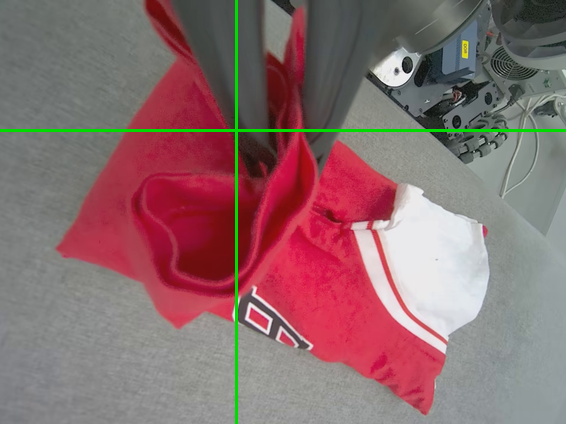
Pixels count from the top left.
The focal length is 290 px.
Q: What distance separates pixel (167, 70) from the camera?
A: About 16.7 cm
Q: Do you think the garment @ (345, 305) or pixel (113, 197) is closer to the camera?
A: Pixel (113, 197)
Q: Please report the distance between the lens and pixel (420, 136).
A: About 24.6 cm
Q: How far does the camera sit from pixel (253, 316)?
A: About 18.7 cm
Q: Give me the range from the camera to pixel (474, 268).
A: About 24.2 cm
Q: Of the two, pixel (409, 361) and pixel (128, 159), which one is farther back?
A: Pixel (409, 361)
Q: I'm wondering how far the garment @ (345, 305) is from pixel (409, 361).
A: About 8.5 cm
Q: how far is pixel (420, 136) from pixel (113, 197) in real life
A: About 23.7 cm
